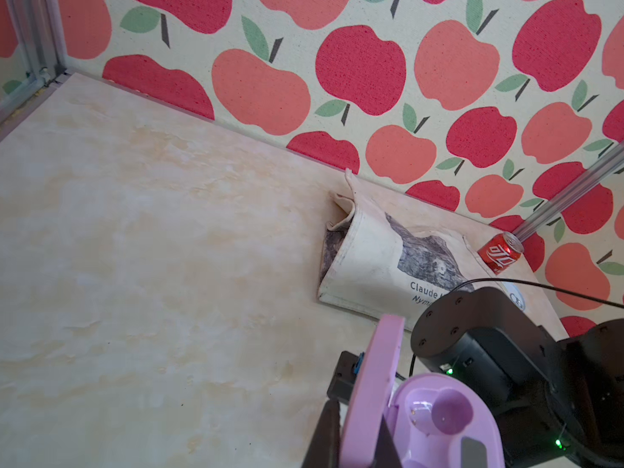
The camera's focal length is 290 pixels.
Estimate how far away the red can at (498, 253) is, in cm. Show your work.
Real size ≈ 8.0 cm
Opposite edges: (487, 264), (516, 238)
Size in the image = sqrt((516 - 487)^2 + (264 - 238)^2) = 39 px
Depth = focal length * real size / size in the image = 290 * 8.0 / 39 = 59.5 cm
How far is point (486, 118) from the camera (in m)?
0.67
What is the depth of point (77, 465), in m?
0.23
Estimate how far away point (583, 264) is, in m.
0.80
